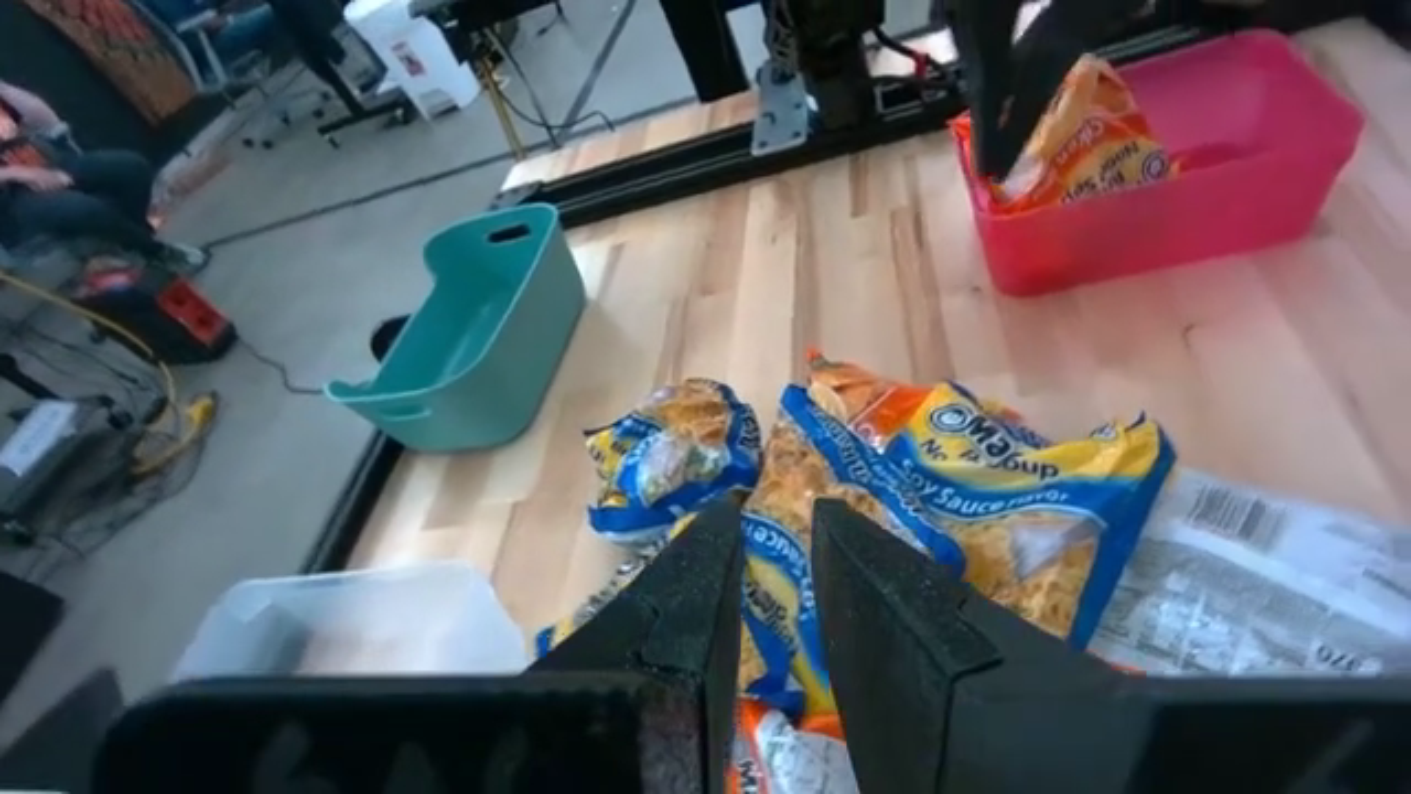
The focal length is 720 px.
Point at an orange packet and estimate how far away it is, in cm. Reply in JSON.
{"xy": [1090, 155], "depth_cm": 40.6}
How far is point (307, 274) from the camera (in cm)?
314.3
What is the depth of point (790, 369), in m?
0.468
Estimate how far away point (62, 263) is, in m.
3.191
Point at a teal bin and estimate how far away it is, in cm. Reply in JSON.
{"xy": [453, 395], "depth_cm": 46.7}
